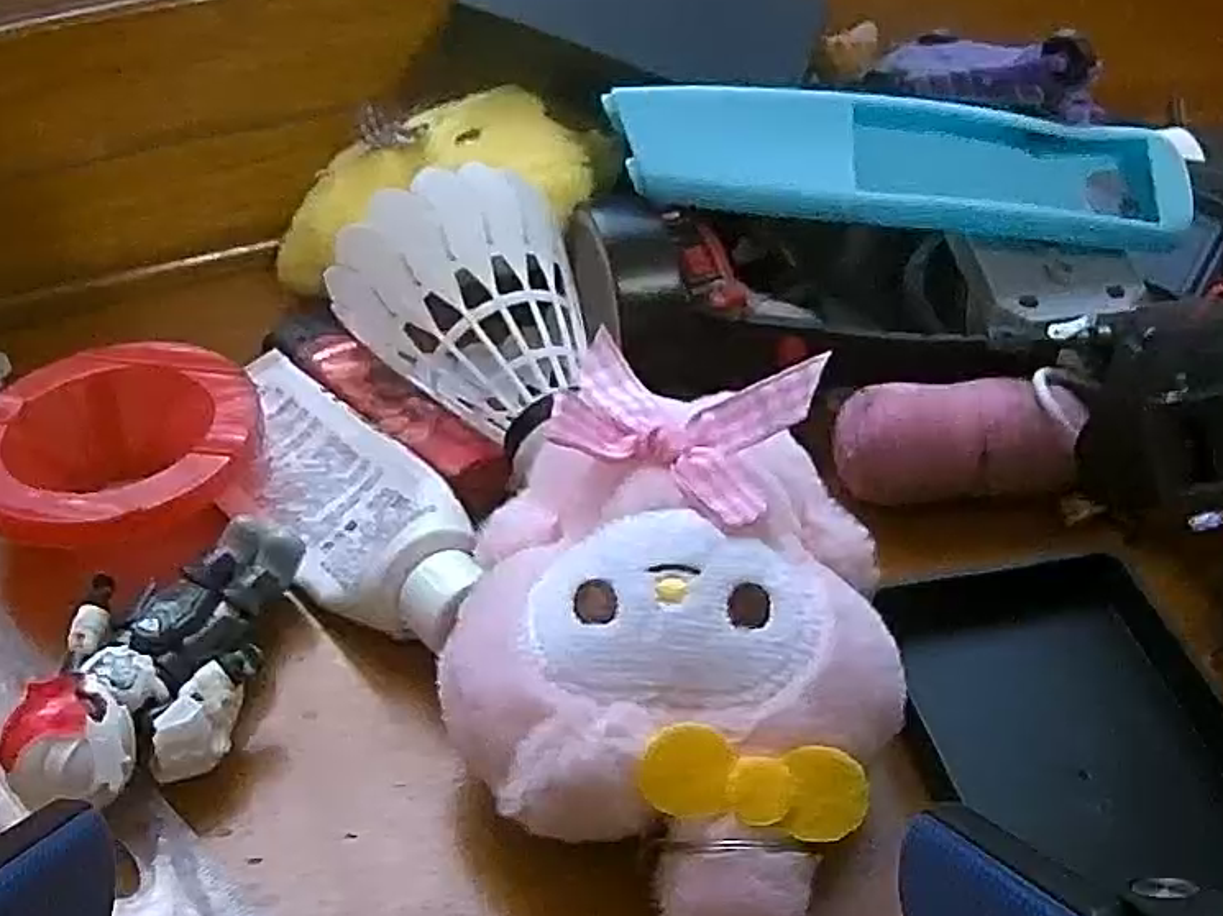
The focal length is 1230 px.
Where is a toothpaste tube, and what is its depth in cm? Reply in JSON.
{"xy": [363, 496], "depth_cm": 25.5}
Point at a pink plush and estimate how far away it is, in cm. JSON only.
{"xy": [673, 660], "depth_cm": 18.6}
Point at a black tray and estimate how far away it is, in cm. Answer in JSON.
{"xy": [1092, 726], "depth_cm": 21.6}
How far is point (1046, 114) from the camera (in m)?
0.28
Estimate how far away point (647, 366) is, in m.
0.28
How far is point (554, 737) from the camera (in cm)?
18.2
